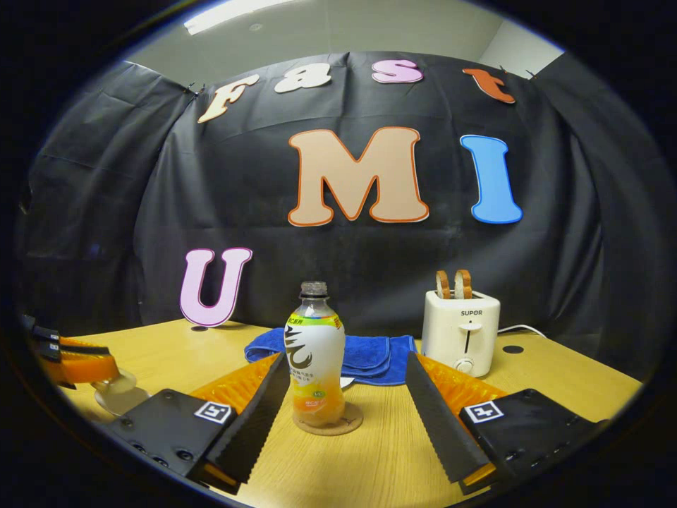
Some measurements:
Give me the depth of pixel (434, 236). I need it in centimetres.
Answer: Somewhere near 49.6 cm.
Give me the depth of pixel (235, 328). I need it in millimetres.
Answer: It's roughly 592 mm from the lens.
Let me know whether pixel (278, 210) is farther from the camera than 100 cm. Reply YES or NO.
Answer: NO
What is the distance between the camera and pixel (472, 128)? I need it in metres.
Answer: That's 0.485 m.
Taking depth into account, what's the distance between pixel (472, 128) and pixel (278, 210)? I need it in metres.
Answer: roughly 0.638 m
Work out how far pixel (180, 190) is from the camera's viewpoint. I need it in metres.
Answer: That's 0.747 m.
